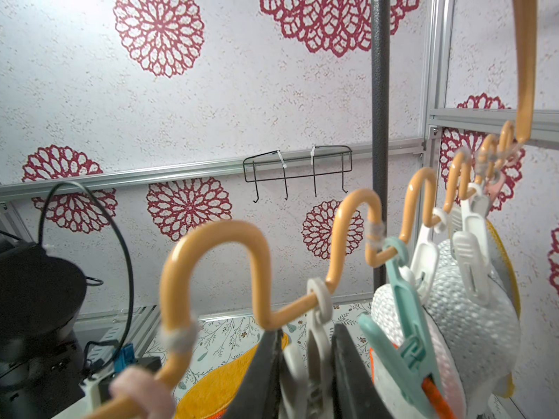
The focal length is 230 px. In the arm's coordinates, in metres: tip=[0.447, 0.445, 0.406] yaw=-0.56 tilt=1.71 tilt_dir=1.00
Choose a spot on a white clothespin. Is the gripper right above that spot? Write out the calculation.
White clothespin: pixel (314, 341)
Spot straight below the gripper: (307, 338)
Error right in the picture ≈ 0.004 m
Error up in the picture ≈ -0.012 m
Picture right, in the arm's axes = (cos(yaw), sin(yaw)) = (cos(-0.56), sin(-0.56)) = (0.847, -0.531)
Picture up, in the arm's axes = (-sin(yaw), cos(yaw)) = (0.531, 0.847)
Move = error right × picture right + error up × picture up = 0.004 × (0.847, -0.531) + (-0.012) × (0.531, 0.847) = (-0.003, -0.012) m
Target = tip + move = (0.447, 0.445) + (-0.003, -0.012) = (0.444, 0.433) m
Length of the move = √((-0.003)² + (-0.012)²) = 0.012 m
Lined up (within 0.02 m)? 0.012 < 0.02, so yes
